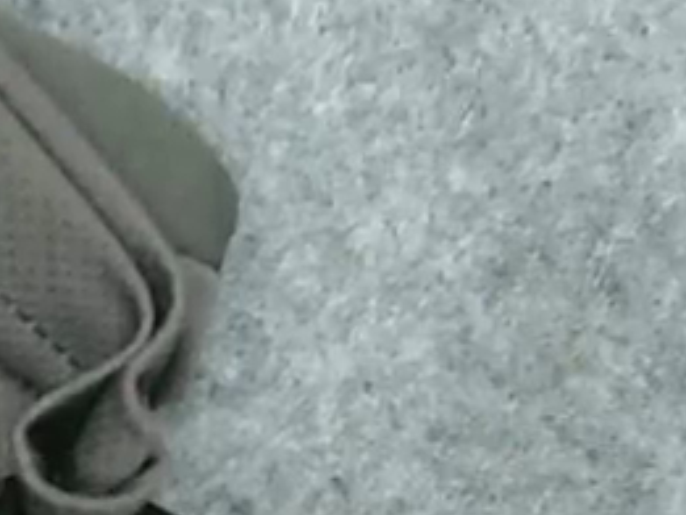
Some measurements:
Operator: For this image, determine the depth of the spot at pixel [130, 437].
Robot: 0.119 meters
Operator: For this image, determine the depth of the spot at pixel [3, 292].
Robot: 0.116 meters
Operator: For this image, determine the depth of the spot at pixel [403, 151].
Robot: 0.141 meters
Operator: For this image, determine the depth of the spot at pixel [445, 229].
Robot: 0.144 meters
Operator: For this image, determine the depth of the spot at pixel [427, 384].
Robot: 0.144 meters
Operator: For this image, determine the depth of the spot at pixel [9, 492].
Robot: 0.118 meters
